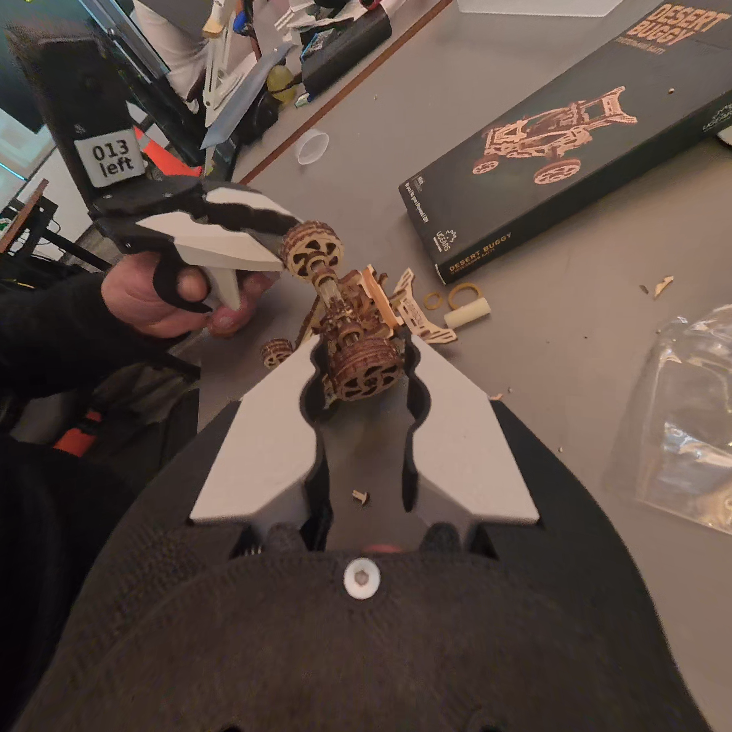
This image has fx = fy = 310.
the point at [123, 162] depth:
216 mm
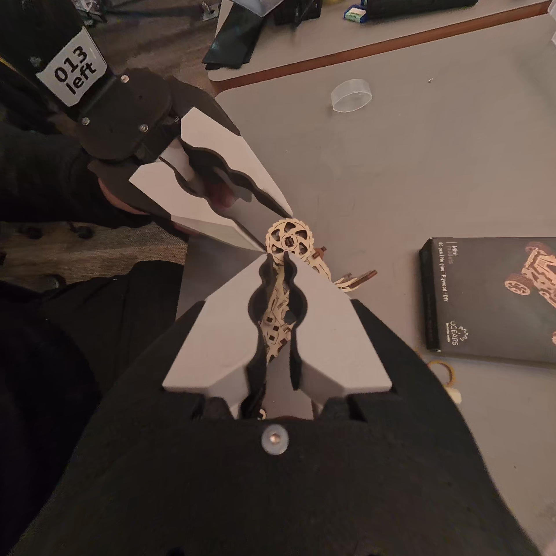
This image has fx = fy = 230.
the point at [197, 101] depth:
161 mm
